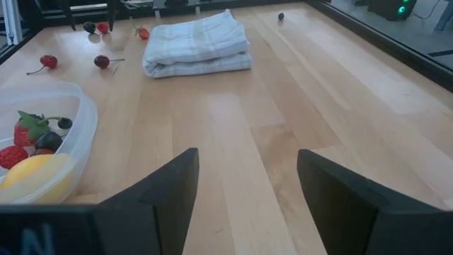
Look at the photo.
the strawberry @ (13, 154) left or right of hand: Left
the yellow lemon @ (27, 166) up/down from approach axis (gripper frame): Down by 4.0 centimetres
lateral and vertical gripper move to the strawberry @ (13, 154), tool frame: Left by 22.4 centimetres / down by 5.0 centimetres
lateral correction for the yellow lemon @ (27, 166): Left
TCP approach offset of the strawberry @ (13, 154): 10.8 centimetres
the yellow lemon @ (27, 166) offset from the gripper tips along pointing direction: 6.8 centimetres
